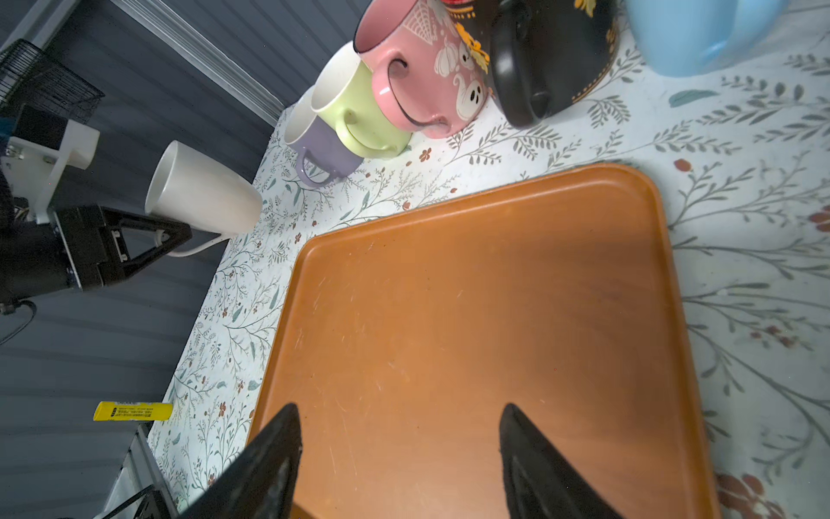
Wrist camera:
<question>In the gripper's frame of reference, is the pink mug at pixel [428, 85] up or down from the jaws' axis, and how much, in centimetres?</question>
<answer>up by 9.6 centimetres</answer>
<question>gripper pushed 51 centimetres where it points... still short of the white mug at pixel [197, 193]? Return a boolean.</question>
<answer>false</answer>
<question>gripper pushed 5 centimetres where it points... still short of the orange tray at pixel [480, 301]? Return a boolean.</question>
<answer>true</answer>
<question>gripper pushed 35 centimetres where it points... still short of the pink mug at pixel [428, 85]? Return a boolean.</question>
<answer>false</answer>
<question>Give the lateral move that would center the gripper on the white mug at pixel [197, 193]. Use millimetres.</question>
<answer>left by 210 millimetres</answer>
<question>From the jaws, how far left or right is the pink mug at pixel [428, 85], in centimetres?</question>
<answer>right by 2.9 centimetres</answer>
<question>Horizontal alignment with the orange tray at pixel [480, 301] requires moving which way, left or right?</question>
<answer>right</answer>
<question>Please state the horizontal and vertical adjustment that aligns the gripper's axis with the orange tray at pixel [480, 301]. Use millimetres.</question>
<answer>right by 64 millimetres and down by 45 millimetres</answer>
